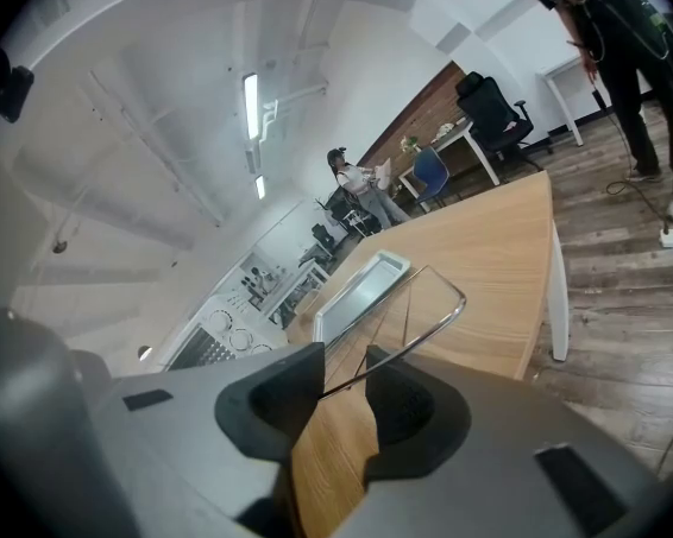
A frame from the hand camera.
Prompt: Could you estimate how far the surface at x=315, y=304 is from the camera?
Response: 0.598 metres.

Prompt: Q: distance between the surface at x=479, y=165 and the surface at x=332, y=307?
Response: 2.934 metres.

Prompt: The surface at x=479, y=165 is how far from the camera?
Response: 1.893 metres.

Prompt: How far is the surface at x=434, y=258 from me, looking through this camera?
Response: 0.321 metres.

Prompt: i need the depth for the surface at x=334, y=405
Response: 0.240 metres.

Prompt: I want to know how far the surface at x=439, y=121 is from the surface at x=360, y=341.
Response: 2.963 metres.

